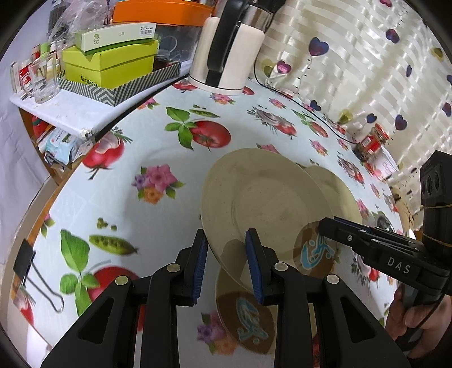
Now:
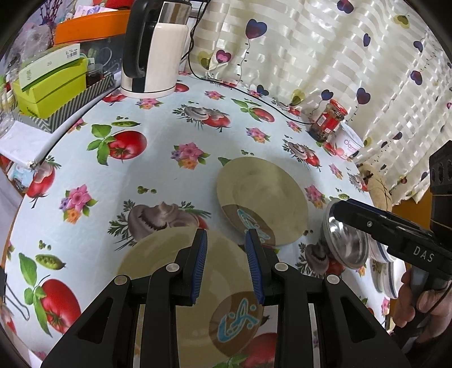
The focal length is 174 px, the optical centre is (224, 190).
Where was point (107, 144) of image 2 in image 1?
[188, 129]
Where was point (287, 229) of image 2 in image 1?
hidden
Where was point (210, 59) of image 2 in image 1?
[273, 68]
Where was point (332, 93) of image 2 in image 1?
[376, 117]
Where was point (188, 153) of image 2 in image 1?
hidden
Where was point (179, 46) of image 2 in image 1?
[254, 50]
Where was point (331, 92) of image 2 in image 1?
[375, 116]
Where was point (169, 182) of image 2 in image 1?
hidden
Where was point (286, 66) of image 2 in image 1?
[339, 87]
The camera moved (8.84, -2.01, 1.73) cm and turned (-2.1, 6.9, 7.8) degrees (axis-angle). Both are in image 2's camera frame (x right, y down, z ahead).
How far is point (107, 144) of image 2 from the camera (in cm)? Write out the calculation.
In image 1: (188, 129)
Lens distortion: too large to triangulate
Depth by eye ≈ 22.4 cm
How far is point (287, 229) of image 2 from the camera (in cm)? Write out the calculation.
In image 1: hidden, so can't triangulate
Depth by eye ≈ 22.5 cm
